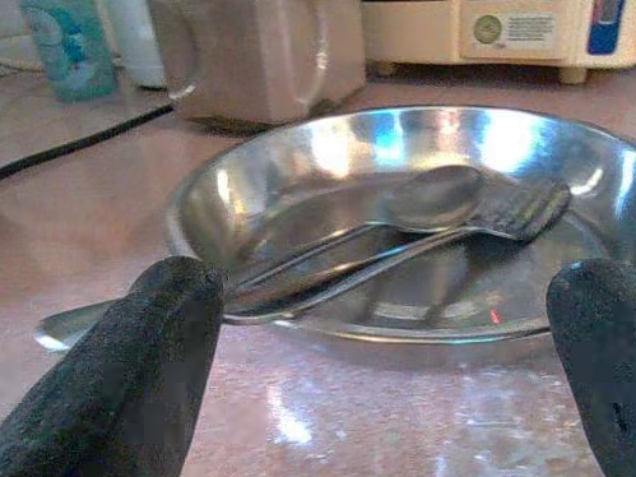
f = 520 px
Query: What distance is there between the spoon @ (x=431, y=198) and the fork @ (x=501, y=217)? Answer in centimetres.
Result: 3.2 cm
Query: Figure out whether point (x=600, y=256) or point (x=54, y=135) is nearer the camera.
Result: Point (x=600, y=256)
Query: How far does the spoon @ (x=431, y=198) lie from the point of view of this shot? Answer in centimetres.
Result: 22.8 cm
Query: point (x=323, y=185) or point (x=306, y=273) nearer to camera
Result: Point (x=306, y=273)
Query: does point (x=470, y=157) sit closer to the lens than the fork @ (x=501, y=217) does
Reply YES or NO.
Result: NO
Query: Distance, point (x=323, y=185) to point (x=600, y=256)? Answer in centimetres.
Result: 12.4 cm
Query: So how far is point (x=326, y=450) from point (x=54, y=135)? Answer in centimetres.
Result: 36.1 cm
